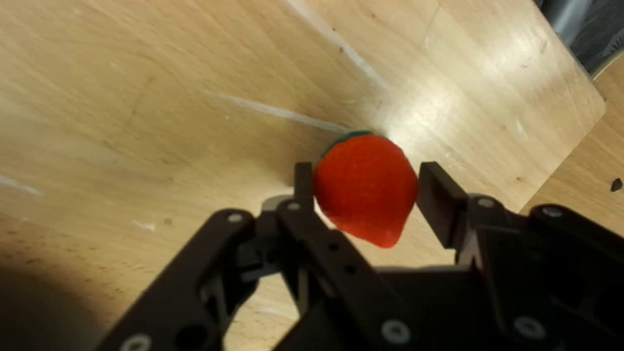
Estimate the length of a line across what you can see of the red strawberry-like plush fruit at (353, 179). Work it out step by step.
Actual size ~ 4.3 cm
Edge pixels: (318, 164), (413, 205)
Size in the image = sqrt((413 - 318)**2 + (205 - 164)**2) = 103 px
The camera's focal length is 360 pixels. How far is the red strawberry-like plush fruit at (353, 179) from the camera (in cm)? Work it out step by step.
Depth = focal length * actual size / size in the image = 360 * 4.3 / 103 = 15.0 cm
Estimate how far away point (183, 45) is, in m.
0.146
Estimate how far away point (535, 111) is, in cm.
20.6
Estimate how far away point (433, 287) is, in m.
0.087
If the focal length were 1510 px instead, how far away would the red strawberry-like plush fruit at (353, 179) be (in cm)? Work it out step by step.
Depth = focal length * actual size / size in the image = 1510 * 4.3 / 103 = 63.0 cm
